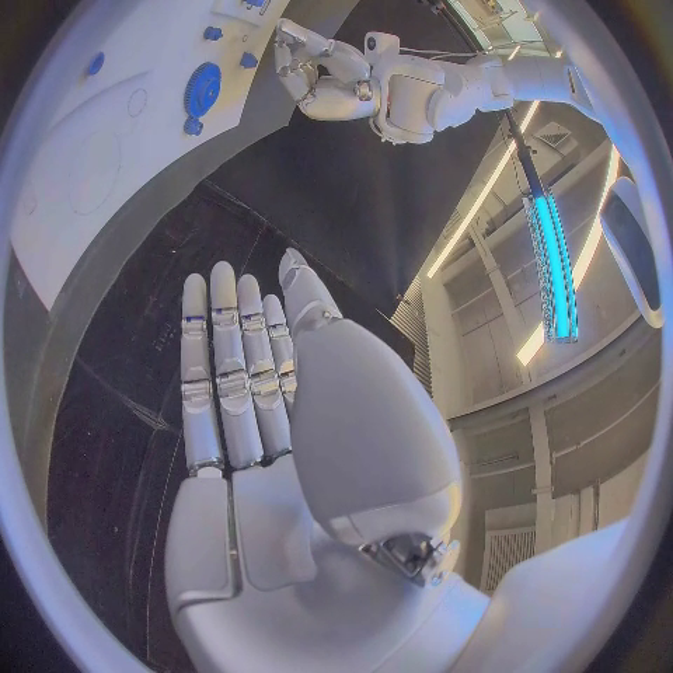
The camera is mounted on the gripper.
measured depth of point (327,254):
102.4 centimetres.
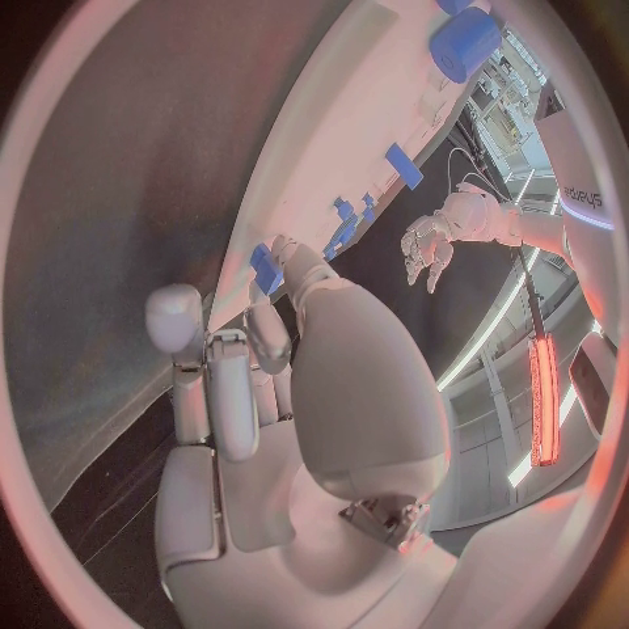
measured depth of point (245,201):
8.0 centimetres.
